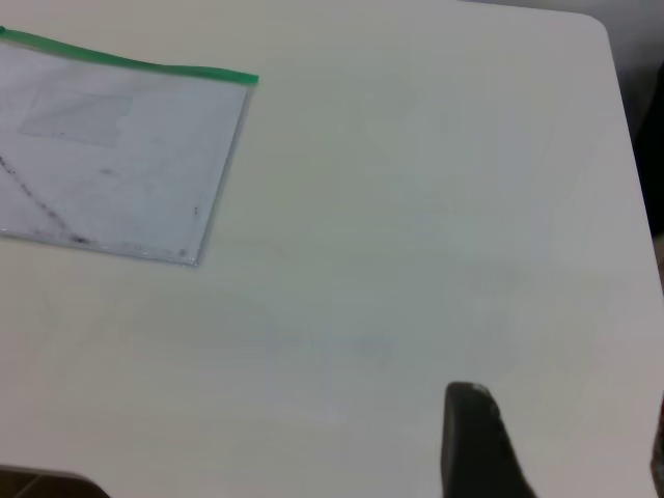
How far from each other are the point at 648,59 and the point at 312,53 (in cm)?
50.9

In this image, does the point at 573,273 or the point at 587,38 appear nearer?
the point at 573,273

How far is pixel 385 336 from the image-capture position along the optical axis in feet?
1.683

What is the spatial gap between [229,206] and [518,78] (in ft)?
1.121

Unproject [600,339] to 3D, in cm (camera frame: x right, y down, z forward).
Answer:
(22.5, 7.0, 52.2)

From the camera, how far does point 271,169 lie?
0.595m

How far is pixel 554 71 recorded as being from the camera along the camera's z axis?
0.685m

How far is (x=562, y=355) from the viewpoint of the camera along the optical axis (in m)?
0.513

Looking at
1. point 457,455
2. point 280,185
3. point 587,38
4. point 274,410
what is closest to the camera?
point 457,455

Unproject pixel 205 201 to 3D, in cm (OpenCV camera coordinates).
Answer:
(-10.9, -4.8, 57.1)

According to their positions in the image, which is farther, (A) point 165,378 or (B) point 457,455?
(A) point 165,378

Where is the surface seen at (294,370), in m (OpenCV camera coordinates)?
(-0.025, 0.091, 0.494)

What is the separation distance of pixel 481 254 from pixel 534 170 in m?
0.115

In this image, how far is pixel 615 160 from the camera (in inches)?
24.57

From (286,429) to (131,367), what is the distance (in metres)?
0.129

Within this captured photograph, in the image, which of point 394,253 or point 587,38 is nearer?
point 394,253

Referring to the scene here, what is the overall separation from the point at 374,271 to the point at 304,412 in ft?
0.450

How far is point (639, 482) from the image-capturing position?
0.464m

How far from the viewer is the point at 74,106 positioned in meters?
0.619

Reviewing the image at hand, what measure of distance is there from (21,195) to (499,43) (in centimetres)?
51.5

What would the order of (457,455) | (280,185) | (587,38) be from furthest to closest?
(587,38) > (280,185) > (457,455)

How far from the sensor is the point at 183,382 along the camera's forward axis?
48.4cm

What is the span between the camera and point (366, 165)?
23.75 inches
